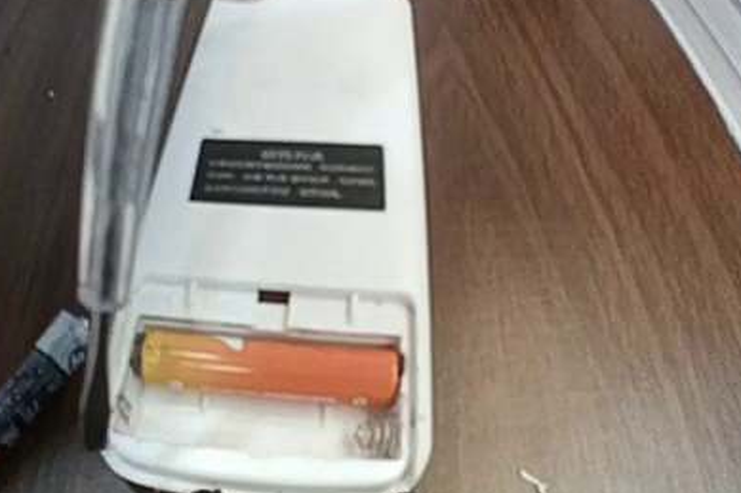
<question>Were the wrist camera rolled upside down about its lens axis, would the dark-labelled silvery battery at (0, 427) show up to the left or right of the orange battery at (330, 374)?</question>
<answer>Right.</answer>
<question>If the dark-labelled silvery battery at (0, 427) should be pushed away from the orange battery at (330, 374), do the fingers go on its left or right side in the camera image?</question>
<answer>Right.</answer>
